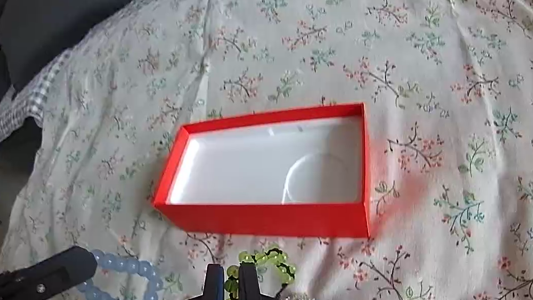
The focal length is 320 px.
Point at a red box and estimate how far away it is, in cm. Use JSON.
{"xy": [223, 172], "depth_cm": 28.2}
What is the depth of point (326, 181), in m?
0.23
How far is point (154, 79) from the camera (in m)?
0.47
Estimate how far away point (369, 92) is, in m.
0.29
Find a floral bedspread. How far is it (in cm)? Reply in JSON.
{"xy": [496, 272], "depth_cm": 16.8}
